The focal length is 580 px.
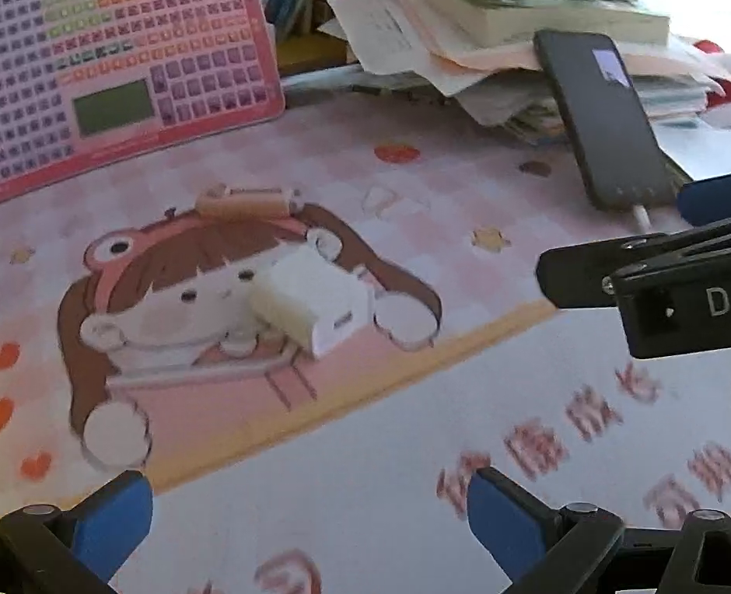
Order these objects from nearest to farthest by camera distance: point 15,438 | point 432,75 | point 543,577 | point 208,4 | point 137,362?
1. point 543,577
2. point 15,438
3. point 137,362
4. point 432,75
5. point 208,4

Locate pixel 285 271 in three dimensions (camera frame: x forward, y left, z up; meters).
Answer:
(0.306, 0.043, 0.014)

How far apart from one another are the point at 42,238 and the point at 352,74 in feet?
1.202

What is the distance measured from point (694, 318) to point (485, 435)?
16.0 centimetres

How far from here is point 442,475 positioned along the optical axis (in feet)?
0.780

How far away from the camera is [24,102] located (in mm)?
424

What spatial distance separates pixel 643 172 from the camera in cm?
39.0

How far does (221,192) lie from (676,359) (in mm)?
309

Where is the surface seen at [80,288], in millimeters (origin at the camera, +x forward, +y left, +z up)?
(339, 181, 8)

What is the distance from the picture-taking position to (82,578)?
6.8 cm

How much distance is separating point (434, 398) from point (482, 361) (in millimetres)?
36

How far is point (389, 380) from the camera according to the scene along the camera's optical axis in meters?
0.280

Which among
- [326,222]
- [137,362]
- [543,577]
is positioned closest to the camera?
[543,577]

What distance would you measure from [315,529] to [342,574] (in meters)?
0.022

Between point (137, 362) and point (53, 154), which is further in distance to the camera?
point (53, 154)

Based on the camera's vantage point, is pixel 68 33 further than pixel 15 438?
Yes

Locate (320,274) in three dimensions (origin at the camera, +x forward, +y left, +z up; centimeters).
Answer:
(30.5, 2.3, 1.2)

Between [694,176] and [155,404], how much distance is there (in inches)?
16.57

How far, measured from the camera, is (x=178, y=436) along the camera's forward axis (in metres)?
0.252

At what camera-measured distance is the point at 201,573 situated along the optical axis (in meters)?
0.200

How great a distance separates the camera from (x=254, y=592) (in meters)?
0.195

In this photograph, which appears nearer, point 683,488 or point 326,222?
point 683,488

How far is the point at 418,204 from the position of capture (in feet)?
1.337
